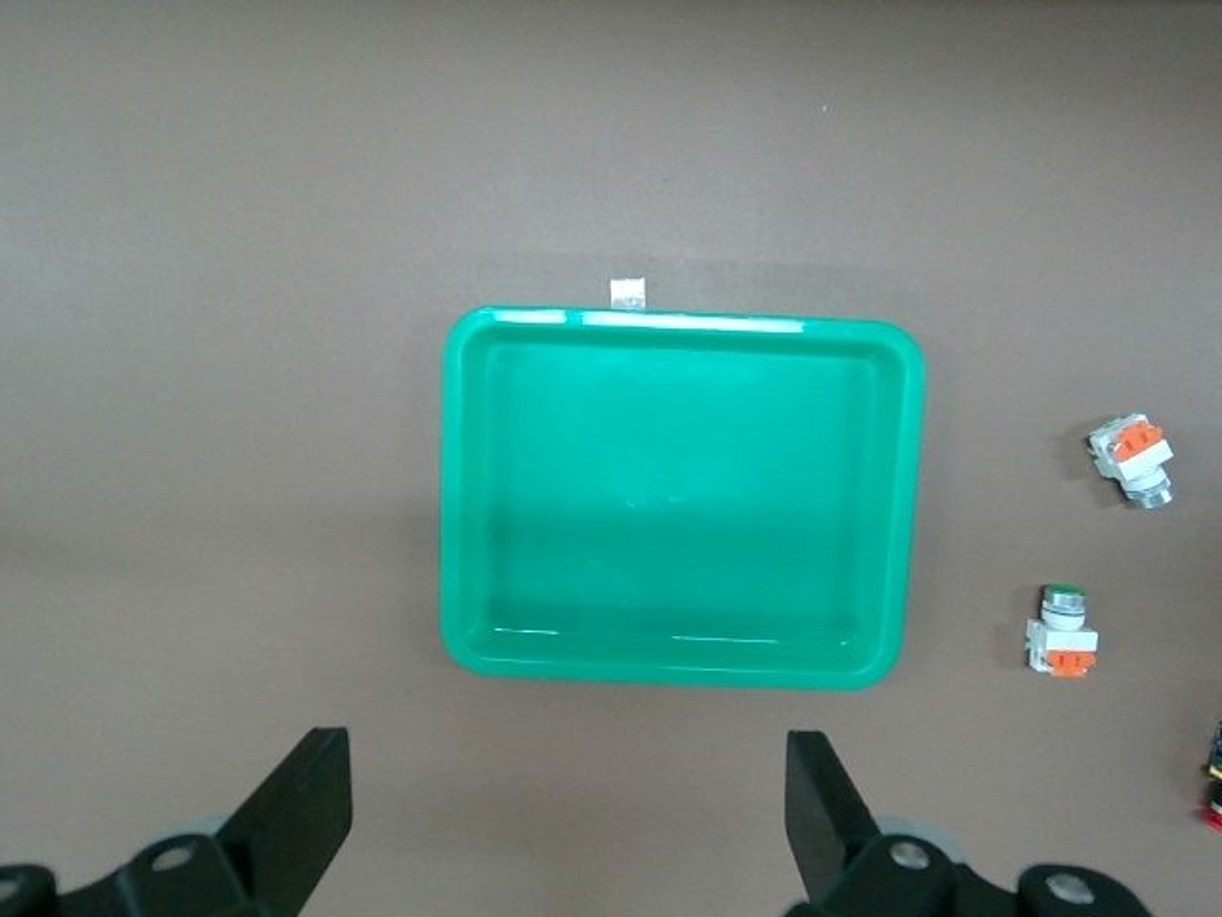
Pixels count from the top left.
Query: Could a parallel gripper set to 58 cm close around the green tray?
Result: yes
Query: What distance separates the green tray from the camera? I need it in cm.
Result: about 54.5 cm
